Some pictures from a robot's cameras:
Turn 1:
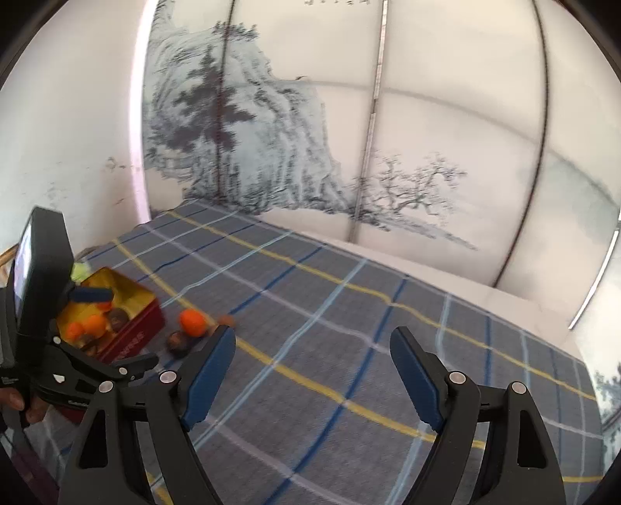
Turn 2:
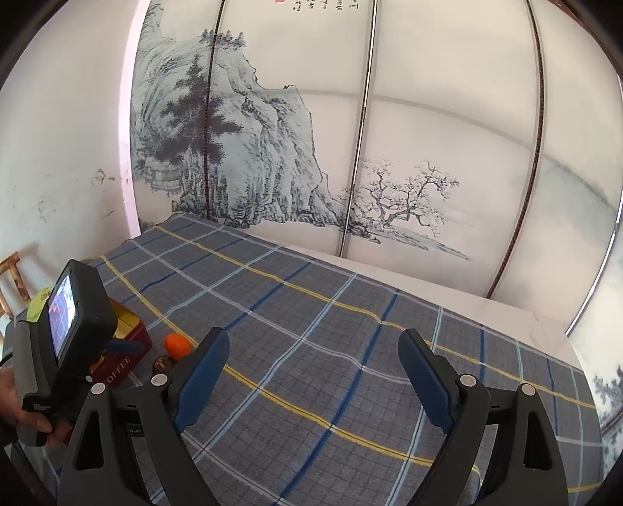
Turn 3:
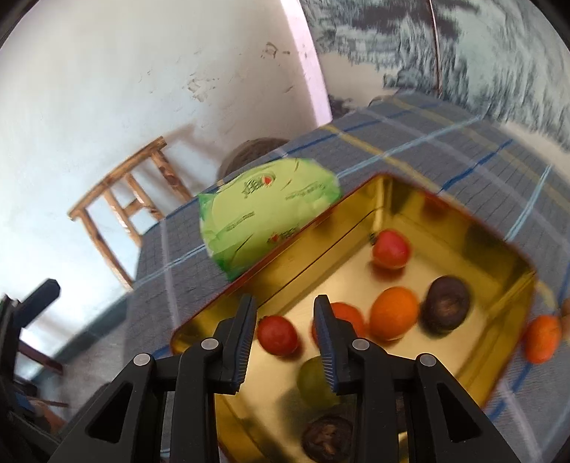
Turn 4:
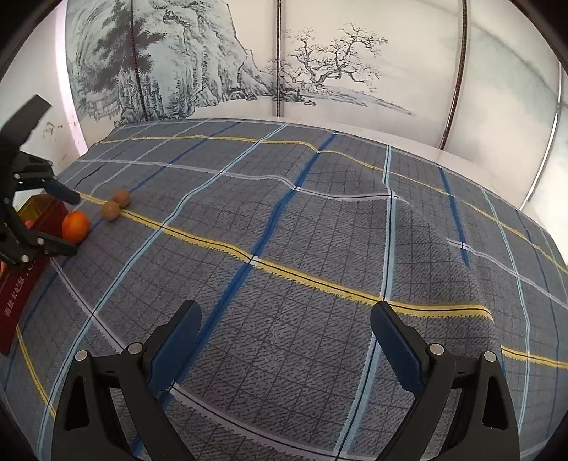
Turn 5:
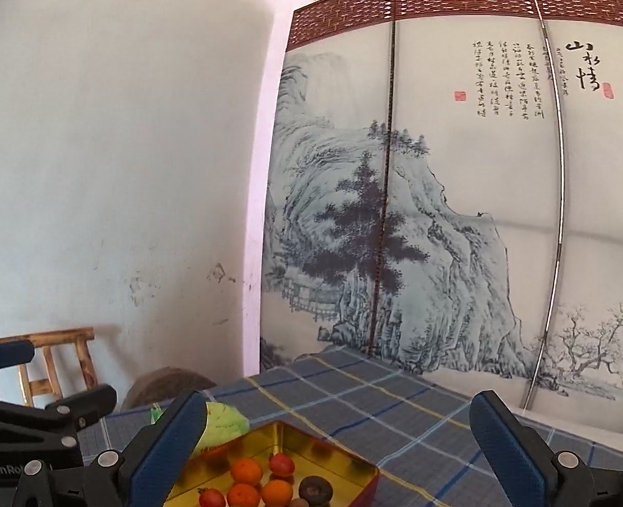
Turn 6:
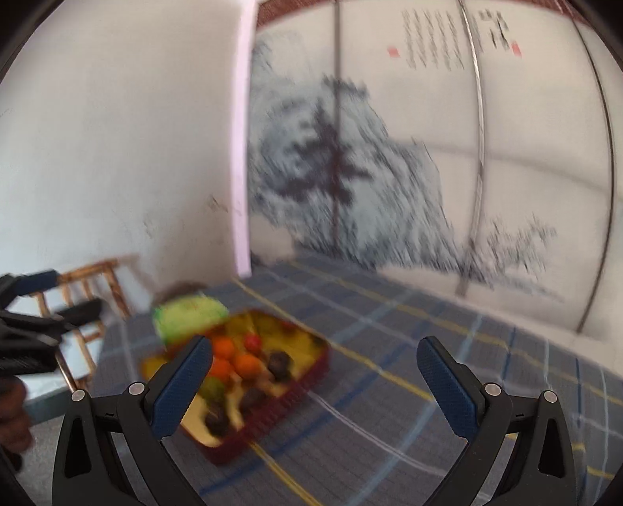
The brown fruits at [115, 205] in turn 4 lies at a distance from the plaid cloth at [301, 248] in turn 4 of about 0.21 m.
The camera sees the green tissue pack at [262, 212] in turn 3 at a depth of 0.19 m.
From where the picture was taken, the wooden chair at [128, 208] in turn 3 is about 0.60 m away.
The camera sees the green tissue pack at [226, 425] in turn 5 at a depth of 0.38 m.
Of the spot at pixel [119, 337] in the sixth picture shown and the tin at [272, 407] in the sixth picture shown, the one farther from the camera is the spot at pixel [119, 337] in the sixth picture shown.
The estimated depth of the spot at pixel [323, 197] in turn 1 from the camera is 0.71 m.
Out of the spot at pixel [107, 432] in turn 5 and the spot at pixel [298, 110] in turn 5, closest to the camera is the spot at pixel [107, 432] in turn 5.
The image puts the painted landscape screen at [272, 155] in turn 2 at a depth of 0.65 m.
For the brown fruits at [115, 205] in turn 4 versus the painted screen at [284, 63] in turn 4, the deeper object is the painted screen.
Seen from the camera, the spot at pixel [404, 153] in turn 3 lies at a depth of 0.29 m.
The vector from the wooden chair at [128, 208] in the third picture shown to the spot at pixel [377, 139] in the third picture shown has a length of 0.70 m.
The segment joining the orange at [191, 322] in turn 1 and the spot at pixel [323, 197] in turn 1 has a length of 0.55 m.
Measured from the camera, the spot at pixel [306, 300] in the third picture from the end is 0.14 m away.
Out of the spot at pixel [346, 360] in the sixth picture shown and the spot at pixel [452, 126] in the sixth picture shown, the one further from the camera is the spot at pixel [452, 126] in the sixth picture shown.
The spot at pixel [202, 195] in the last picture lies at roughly 1.05 m from the camera.
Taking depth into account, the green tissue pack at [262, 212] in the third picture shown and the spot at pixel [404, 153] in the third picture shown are 0.24 m apart.
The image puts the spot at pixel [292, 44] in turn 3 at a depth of 0.71 m.
